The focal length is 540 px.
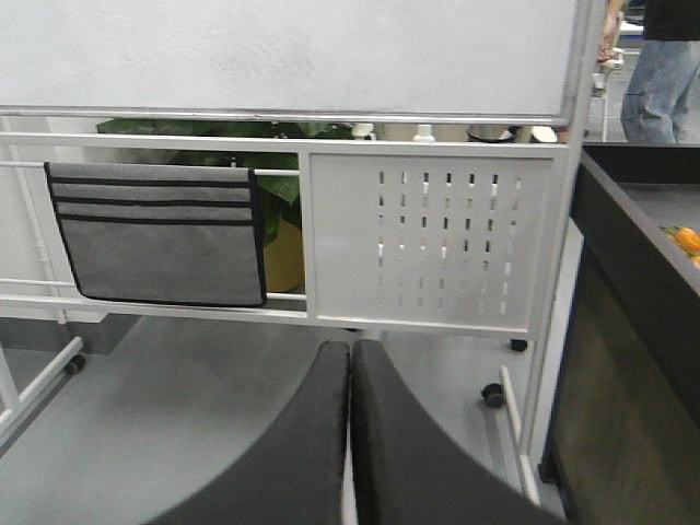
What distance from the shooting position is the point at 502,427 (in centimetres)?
136.2

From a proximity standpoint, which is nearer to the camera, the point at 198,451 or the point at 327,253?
the point at 327,253

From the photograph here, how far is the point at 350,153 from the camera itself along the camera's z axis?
3.072 ft

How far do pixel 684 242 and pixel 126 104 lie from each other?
89.1cm

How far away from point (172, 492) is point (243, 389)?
349 mm

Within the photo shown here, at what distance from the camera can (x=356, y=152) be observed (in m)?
0.931

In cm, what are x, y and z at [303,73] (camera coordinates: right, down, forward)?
(-7.4, -28.2, 89.3)

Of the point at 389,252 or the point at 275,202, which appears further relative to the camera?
the point at 275,202

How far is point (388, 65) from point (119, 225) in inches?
23.18

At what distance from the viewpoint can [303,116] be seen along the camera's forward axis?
92.0 cm

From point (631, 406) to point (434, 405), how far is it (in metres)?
0.704

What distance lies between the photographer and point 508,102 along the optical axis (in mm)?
875

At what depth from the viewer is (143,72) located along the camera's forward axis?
3.031 feet

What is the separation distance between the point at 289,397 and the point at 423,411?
1.454 meters

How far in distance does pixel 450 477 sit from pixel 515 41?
0.876 metres

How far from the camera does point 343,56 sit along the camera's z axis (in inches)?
34.39

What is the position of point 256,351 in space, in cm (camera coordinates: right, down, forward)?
(-28.2, 32.8, 166.5)

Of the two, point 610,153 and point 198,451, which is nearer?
point 610,153

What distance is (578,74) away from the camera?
83.5 cm

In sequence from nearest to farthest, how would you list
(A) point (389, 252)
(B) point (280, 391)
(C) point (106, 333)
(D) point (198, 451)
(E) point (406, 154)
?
(E) point (406, 154)
(A) point (389, 252)
(D) point (198, 451)
(B) point (280, 391)
(C) point (106, 333)

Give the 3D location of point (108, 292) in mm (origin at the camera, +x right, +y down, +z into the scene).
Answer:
(-497, 99, 1132)

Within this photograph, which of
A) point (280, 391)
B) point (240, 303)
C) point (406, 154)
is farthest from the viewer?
point (280, 391)

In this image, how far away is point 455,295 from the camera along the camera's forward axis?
3.406 ft
